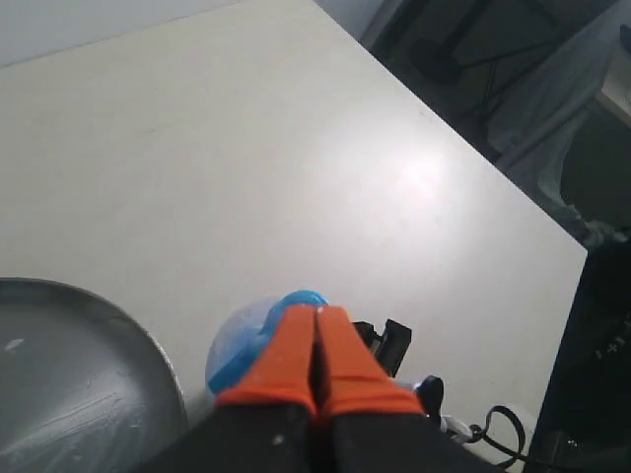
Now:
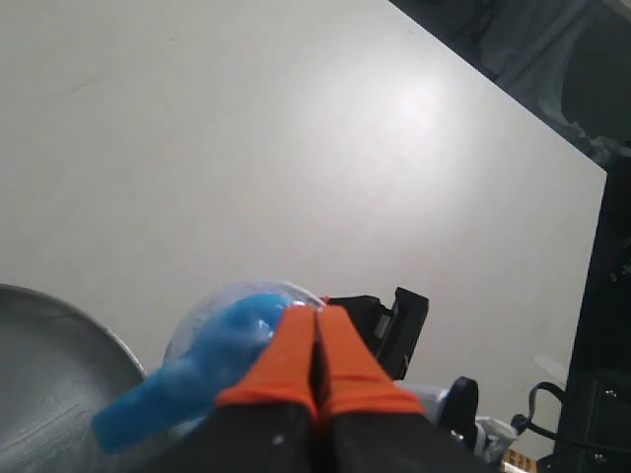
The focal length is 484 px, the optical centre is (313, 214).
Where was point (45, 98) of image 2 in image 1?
[115, 139]
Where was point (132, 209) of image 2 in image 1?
[174, 237]
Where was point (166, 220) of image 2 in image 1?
[200, 249]
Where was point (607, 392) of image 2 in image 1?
[569, 442]
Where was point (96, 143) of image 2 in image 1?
[151, 180]
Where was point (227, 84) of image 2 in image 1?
[261, 142]
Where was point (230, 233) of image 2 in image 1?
[251, 266]
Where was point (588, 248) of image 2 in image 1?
[564, 318]
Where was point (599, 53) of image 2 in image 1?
[597, 144]
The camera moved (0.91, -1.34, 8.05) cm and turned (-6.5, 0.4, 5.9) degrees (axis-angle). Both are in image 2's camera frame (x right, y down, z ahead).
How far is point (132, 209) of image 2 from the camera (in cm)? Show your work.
Same point in image 1: (174, 237)
Lens distortion: small
Corrected for the turn = (174, 237) rotated by (6.5, -0.4, -5.9) degrees = (171, 196)
Shift in x = 171 - 132 = 39 px
Pixels from centre = 171 - 313 = -142 px
Depth = (focal length × move right - pixels from centre × move ahead) / shift = (484 × 0.91 - (-142) × 8.05) / 39 = (440.44 - (-1143.1)) / 39 = 1583.54 / 39 = 40.6 cm
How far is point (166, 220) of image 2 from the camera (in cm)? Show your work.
Same point in image 1: (200, 249)
Lens distortion: small
Corrected for the turn = (200, 249) rotated by (6.5, -0.4, -5.9) degrees = (198, 206)
Shift in x = 198 - 166 = 32 px
Pixels from centre = 198 - 313 = -115 px
Depth = (focal length × move right - pixels from centre × move ahead) / shift = (484 × 0.91 - (-115) × 8.05) / 32 = (440.44 - (-925.75)) / 32 = 1366.19 / 32 = 42.7 cm
